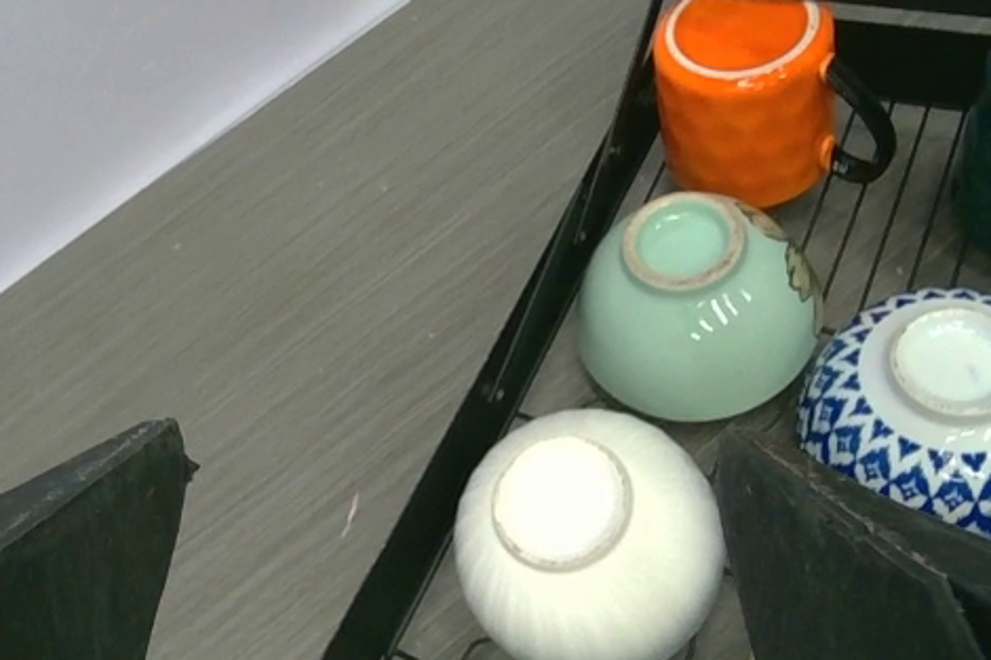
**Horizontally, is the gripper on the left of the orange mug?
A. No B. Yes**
B

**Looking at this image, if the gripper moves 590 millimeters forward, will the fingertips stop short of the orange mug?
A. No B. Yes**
A

